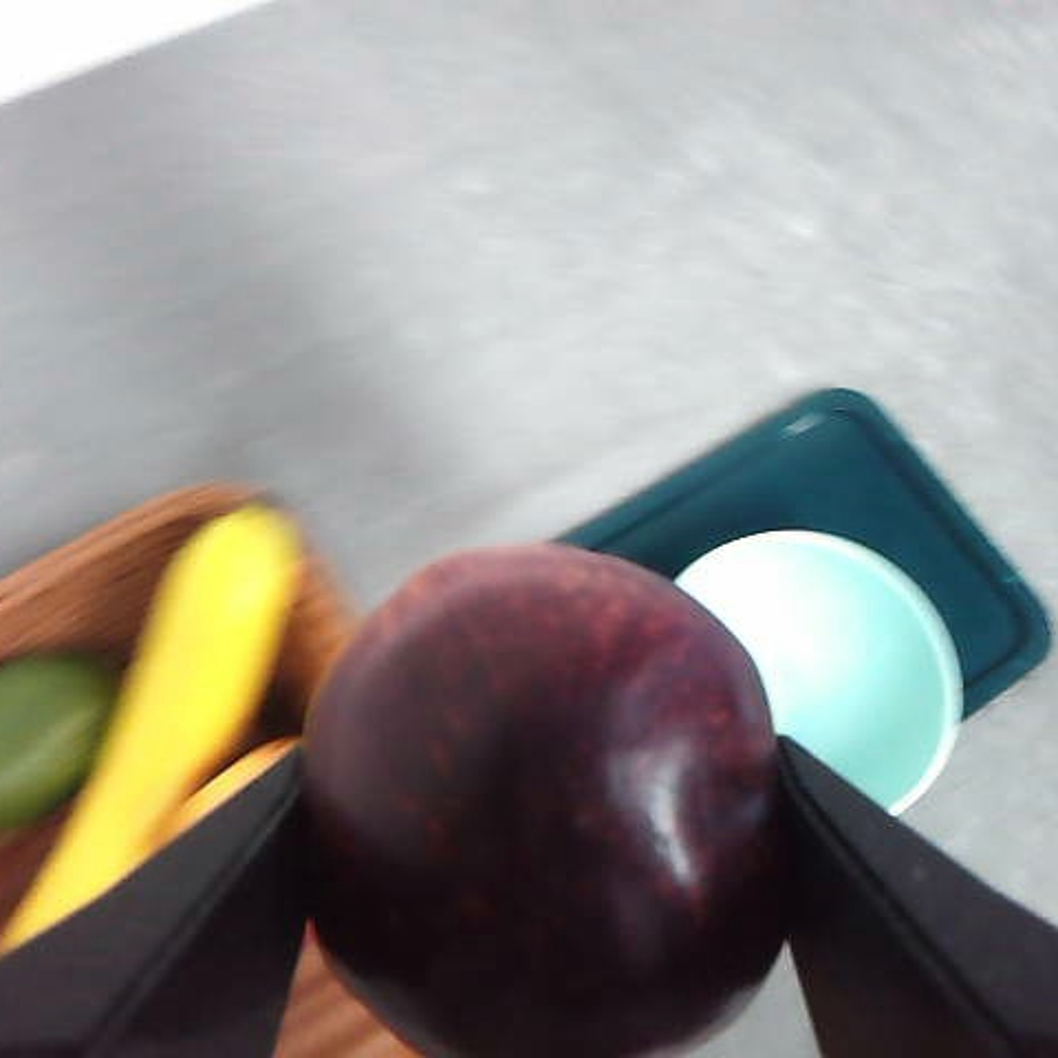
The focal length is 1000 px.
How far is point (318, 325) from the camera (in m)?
0.498
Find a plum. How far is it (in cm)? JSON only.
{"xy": [545, 794], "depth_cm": 9.0}
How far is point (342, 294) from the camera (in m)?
0.505
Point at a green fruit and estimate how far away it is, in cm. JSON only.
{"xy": [7, 737], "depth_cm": 36.3}
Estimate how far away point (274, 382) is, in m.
0.486
